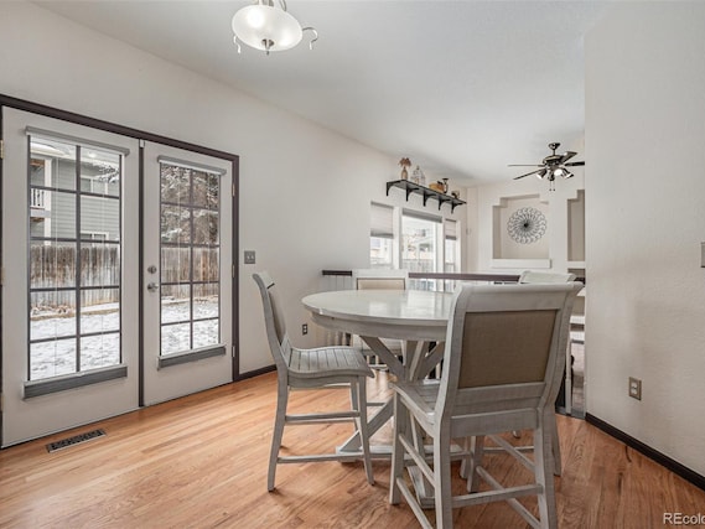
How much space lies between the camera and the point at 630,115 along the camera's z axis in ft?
7.04

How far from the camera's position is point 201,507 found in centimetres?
153

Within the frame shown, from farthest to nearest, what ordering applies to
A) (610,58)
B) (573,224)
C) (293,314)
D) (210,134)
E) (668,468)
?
(573,224) > (293,314) > (210,134) > (610,58) > (668,468)

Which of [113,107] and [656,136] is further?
[113,107]

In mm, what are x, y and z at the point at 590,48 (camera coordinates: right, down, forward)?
(1571, -1427, 2480)

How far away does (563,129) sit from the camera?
429 centimetres

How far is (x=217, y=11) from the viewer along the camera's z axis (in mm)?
2202

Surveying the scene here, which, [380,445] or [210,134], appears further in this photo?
[210,134]

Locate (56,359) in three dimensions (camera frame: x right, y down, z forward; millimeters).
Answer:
(-1773, 570, 2191)

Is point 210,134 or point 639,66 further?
point 210,134

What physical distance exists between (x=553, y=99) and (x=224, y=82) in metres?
2.97

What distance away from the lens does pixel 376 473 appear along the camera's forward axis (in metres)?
1.80

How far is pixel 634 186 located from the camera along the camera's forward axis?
2110mm

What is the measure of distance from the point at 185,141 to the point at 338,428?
7.75 feet

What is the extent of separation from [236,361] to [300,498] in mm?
1774

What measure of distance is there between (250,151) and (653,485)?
348 centimetres

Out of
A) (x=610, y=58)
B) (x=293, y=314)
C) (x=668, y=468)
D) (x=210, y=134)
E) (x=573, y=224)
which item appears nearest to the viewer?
(x=668, y=468)

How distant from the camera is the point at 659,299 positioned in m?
1.94

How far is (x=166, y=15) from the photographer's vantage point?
223cm

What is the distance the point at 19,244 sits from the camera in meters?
2.04

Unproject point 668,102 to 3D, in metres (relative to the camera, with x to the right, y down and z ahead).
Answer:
(1.60, -0.82, 1.91)

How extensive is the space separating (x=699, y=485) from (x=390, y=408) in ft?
4.61

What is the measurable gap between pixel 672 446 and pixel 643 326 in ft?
1.93
